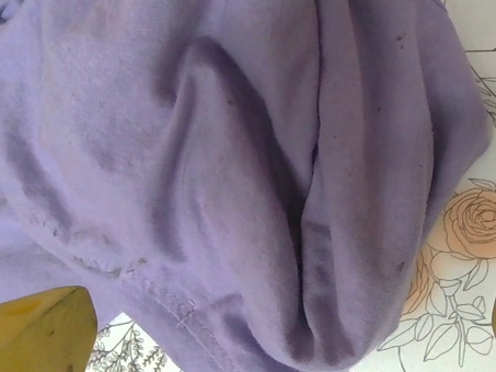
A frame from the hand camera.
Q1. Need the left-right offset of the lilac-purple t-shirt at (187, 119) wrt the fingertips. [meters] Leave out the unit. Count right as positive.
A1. -0.038

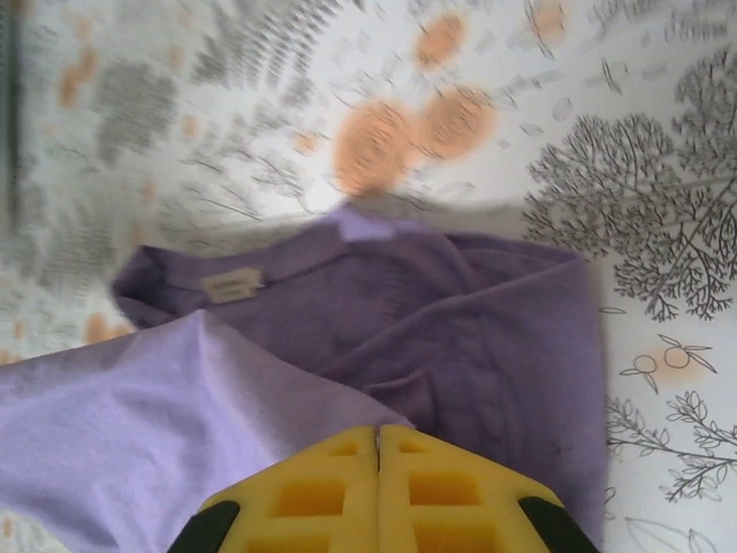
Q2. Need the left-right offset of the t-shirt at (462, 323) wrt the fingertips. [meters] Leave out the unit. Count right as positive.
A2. 0.034

